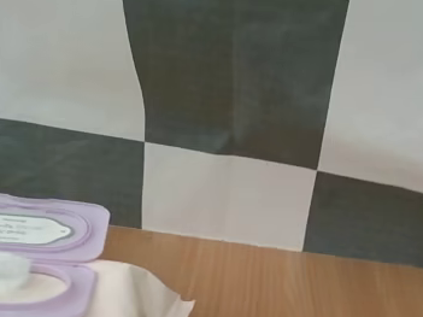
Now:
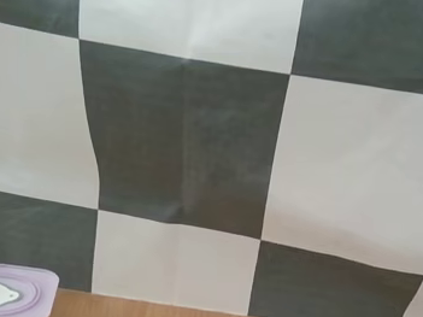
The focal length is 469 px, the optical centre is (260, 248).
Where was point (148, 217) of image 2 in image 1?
[197, 148]
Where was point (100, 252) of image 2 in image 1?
[149, 187]
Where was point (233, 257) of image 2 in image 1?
[287, 190]
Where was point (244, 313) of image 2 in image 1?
[298, 249]
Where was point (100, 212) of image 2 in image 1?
[147, 145]
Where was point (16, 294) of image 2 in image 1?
[67, 230]
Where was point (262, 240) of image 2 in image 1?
[318, 171]
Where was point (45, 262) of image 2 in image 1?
[95, 197]
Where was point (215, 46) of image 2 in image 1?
out of view
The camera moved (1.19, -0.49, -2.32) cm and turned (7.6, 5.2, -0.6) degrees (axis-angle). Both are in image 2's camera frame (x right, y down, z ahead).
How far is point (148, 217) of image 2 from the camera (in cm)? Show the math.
In image 1: (197, 148)
Lens distortion: small
Without the rotation = (197, 148) rotated by (-7.6, -5.2, 0.6) degrees = (155, 210)
Disparity in x = 155 - 148 = 7 px, too small to triangulate
Depth ≈ 43.4 cm
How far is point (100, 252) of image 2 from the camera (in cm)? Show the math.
In image 1: (149, 187)
Lens distortion: small
Without the rotation = (149, 187) rotated by (-7.6, -5.2, 0.6) degrees = (104, 247)
Disparity in y = 247 - 252 = -5 px, too small to triangulate
Depth ≈ 44.6 cm
